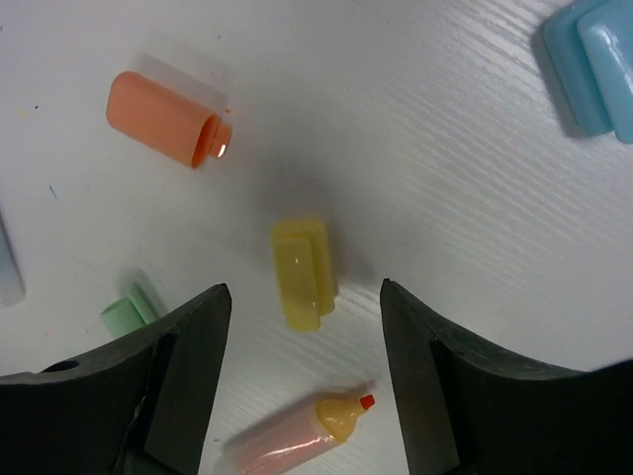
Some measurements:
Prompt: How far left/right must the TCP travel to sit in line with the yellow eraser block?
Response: 0.2 cm to the left.

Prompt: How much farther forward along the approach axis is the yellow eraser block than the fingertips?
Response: 1.0 cm.

